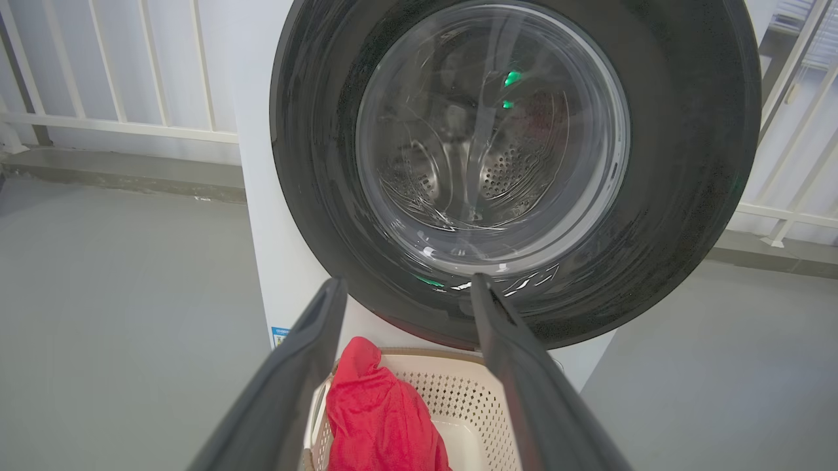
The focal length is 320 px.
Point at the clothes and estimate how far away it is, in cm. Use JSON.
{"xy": [380, 418], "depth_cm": 41.2}
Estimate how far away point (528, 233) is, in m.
0.437
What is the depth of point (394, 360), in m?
0.517
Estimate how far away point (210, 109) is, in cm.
108.7
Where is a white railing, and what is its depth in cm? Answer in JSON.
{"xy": [131, 127], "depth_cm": 110.2}
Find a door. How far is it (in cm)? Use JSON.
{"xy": [655, 163], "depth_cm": 33.4}
